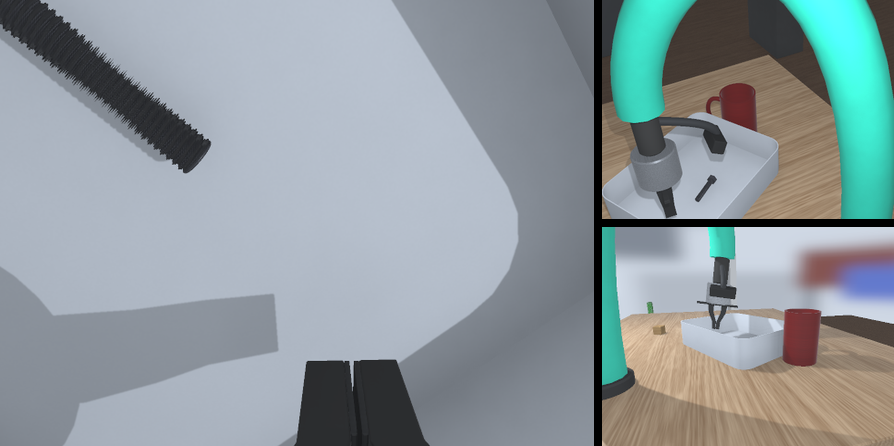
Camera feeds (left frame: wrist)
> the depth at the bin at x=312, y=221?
It's roughly 14.9cm from the lens.
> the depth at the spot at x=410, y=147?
It's roughly 14.4cm from the lens.
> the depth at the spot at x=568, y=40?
It's roughly 13.6cm from the lens.
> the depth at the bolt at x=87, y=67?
It's roughly 11.5cm from the lens.
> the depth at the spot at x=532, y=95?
It's roughly 14.2cm from the lens.
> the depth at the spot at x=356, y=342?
It's roughly 16.8cm from the lens.
